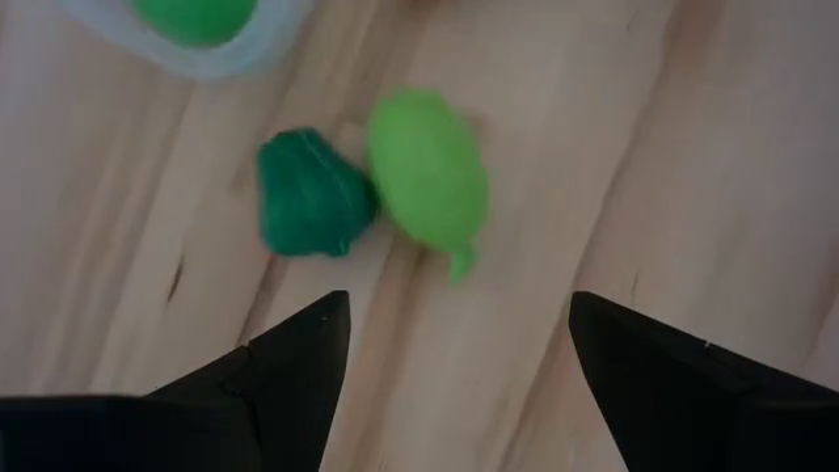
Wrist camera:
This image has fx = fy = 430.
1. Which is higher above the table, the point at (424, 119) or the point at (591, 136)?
the point at (424, 119)
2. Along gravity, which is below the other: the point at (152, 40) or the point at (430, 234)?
the point at (430, 234)
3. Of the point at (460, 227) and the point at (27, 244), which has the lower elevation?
the point at (27, 244)
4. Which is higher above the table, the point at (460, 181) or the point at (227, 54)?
the point at (227, 54)
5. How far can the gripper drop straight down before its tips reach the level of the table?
10.1 centimetres
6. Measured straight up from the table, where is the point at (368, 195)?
3.0 centimetres
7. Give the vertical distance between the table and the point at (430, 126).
3.8 centimetres
